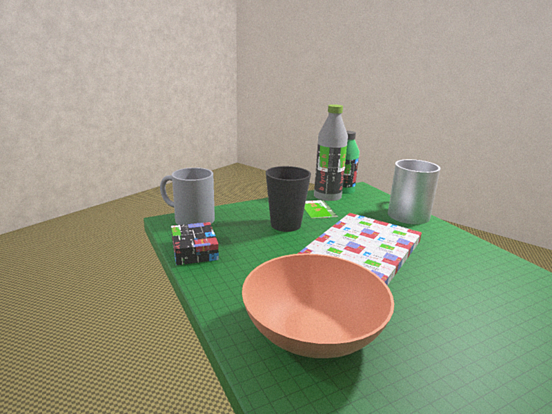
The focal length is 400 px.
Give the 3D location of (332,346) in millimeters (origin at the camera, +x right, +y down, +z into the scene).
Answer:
(54, 133, 381)

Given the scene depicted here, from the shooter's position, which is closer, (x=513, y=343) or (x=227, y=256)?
(x=513, y=343)

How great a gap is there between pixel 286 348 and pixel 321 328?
0.084 meters

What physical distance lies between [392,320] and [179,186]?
1.331 feet

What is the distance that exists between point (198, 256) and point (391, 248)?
302 millimetres

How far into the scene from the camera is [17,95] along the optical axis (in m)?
2.438

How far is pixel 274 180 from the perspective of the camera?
67.3cm

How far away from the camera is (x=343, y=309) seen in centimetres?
50.2

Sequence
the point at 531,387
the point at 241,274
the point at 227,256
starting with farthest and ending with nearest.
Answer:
the point at 227,256, the point at 241,274, the point at 531,387

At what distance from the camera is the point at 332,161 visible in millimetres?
822

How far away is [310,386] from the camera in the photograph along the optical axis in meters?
0.400

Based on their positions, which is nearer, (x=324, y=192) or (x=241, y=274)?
(x=241, y=274)

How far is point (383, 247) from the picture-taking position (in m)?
0.637

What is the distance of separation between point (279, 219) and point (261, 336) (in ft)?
0.898

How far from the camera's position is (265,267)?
1.666 ft

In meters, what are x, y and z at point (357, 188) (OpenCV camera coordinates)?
(0.189, -0.043, 0.932)

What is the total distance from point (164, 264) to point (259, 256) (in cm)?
14.9

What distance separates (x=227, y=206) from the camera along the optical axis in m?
0.811

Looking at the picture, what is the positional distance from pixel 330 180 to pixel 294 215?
176 millimetres

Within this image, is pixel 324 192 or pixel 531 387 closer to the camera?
pixel 531 387

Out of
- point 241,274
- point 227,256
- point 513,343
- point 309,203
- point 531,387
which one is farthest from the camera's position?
point 309,203

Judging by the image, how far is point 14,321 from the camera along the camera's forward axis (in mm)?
1813

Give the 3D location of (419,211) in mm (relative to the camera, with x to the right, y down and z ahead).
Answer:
(270, 8, 751)
